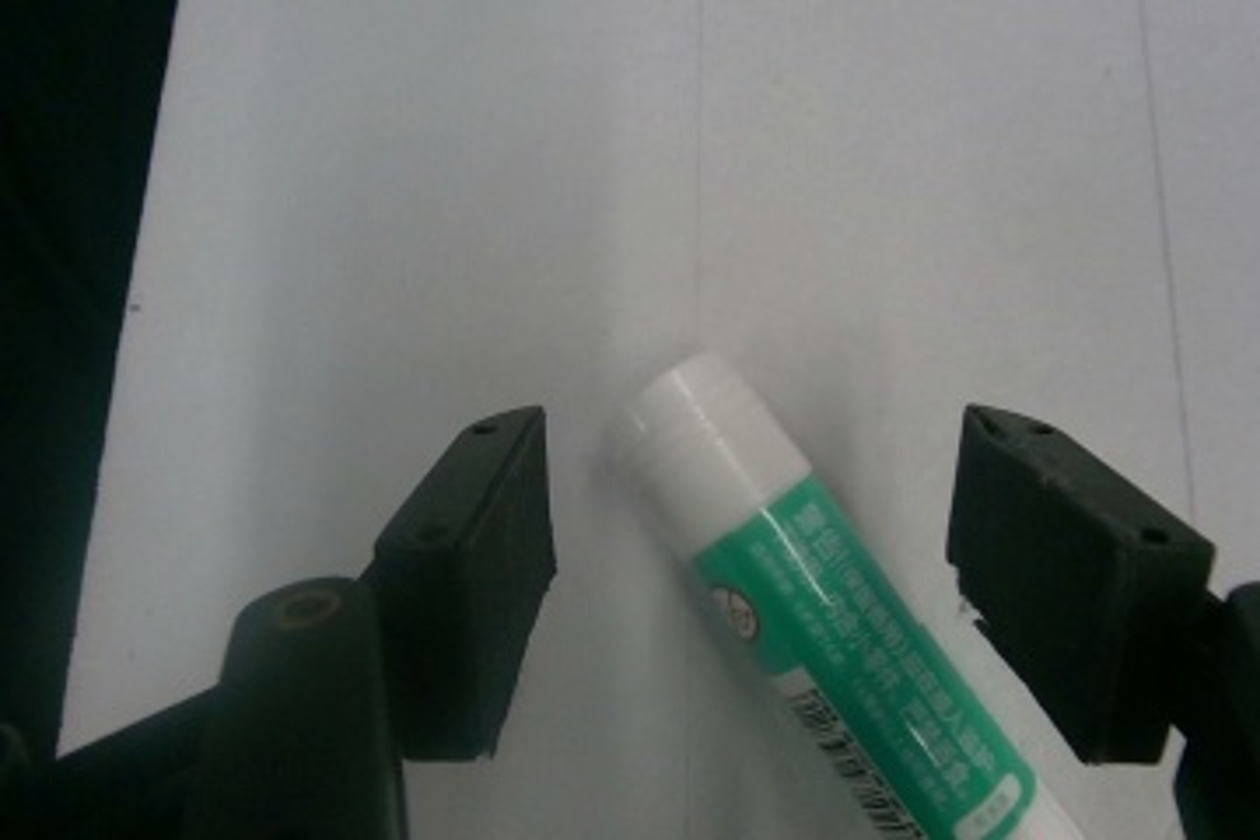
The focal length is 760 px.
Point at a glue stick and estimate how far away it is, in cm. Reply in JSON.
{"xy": [939, 778], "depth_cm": 10.5}
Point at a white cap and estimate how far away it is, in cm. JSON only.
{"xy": [708, 460], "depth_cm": 11.3}
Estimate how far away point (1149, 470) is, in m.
0.138
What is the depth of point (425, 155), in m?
0.149
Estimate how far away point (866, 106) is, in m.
0.151
